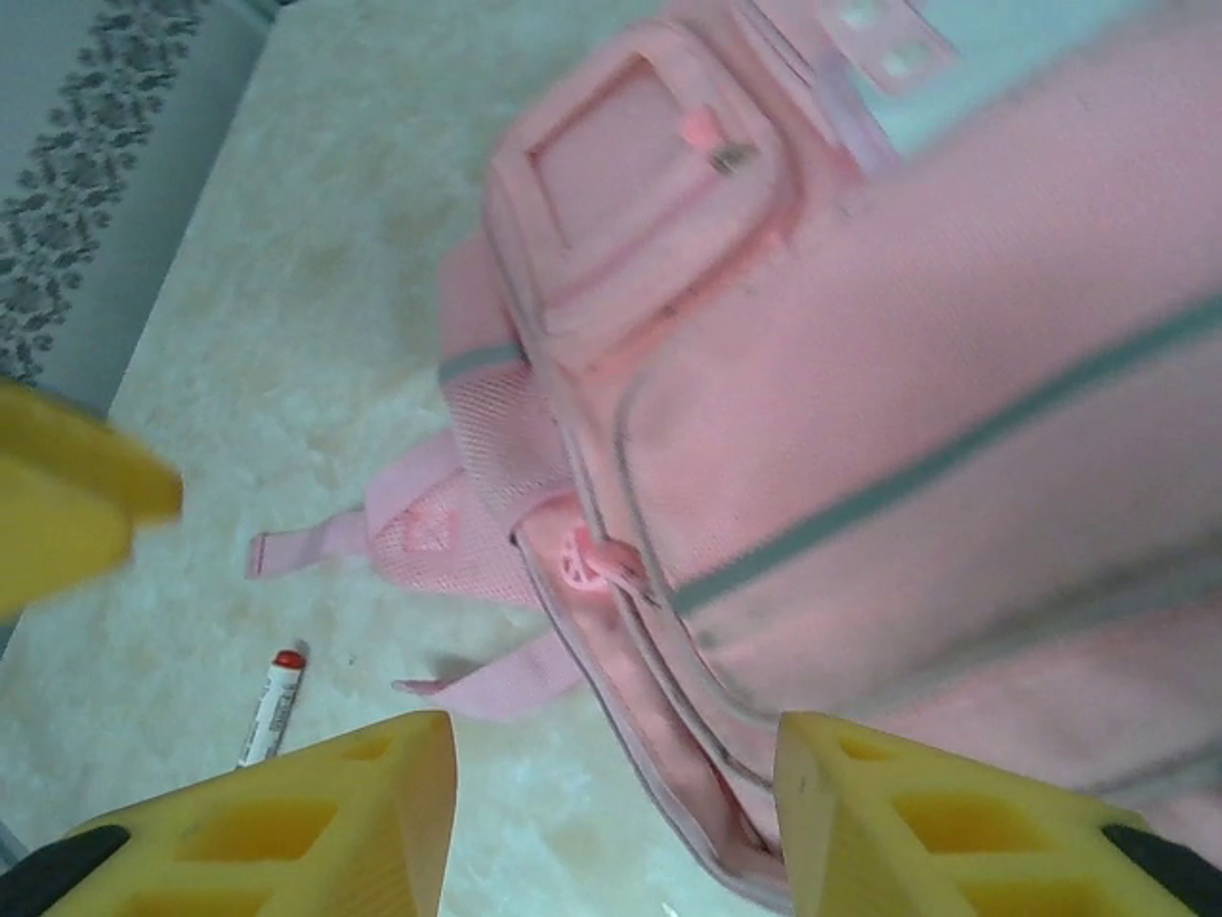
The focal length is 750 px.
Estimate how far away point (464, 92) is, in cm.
50.4
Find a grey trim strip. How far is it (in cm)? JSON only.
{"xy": [1194, 323], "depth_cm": 17.7}
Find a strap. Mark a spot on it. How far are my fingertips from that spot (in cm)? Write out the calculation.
Where the fingertips would meet: pixel (616, 750), depth ≈ 9.3 cm
Strap: pixel (537, 673), depth ≈ 32.2 cm
Forward = object depth − fingertip depth = 32.2 − 9.3 = 22.9 cm
Right of the fingertips ≈ -3.2 cm
Down from the fingertips ≈ 5.3 cm
Distance = √(forward² + right² + down²) = √(22.9² + (-3.2)² + 5.3²) = 23.7 cm
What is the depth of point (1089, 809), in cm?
6.8
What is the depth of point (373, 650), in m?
0.392
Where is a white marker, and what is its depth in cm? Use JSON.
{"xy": [287, 669], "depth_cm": 40.4}
